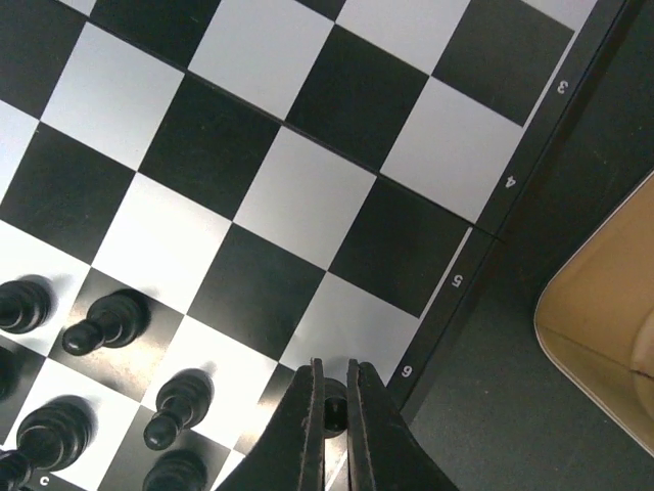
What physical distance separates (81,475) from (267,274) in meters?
0.086

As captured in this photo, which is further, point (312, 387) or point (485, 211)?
point (485, 211)

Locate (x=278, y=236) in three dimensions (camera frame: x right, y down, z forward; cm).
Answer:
(-1.3, -0.3, 11.8)

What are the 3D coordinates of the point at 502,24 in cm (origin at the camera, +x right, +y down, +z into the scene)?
(5.2, -6.5, 11.5)

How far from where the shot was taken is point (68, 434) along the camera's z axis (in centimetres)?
11.5

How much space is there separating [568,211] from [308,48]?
10.0 centimetres

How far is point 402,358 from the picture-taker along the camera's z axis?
0.122 meters

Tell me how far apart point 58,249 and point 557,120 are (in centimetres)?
15.3

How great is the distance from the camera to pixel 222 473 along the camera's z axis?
12.3 cm

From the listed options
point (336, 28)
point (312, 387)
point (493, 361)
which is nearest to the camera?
point (312, 387)

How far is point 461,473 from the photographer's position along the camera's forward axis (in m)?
0.140

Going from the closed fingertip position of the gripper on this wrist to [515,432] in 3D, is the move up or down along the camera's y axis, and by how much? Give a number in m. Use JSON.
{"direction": "down", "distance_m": 0.032}

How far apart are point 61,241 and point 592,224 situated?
170 millimetres

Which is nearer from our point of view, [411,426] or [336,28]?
[336,28]

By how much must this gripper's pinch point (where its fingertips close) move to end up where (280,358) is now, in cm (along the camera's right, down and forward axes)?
(-1.6, 0.1, 2.6)

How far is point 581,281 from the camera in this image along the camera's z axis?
122 mm

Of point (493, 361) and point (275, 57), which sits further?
point (493, 361)

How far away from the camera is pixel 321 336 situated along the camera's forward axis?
0.396 ft

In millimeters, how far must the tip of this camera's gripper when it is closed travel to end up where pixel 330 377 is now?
27

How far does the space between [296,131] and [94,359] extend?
92 mm

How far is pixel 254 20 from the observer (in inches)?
4.48

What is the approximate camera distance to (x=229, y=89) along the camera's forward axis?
11.5cm

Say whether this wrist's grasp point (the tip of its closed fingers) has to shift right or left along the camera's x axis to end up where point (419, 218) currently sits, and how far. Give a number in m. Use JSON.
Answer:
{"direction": "right", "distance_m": 0.026}

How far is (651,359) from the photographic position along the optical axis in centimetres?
8.8

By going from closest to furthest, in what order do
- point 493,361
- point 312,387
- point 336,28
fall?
point 312,387, point 336,28, point 493,361

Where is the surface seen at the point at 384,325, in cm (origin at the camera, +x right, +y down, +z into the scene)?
(1.9, 2.4, 12.1)

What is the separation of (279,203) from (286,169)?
10mm
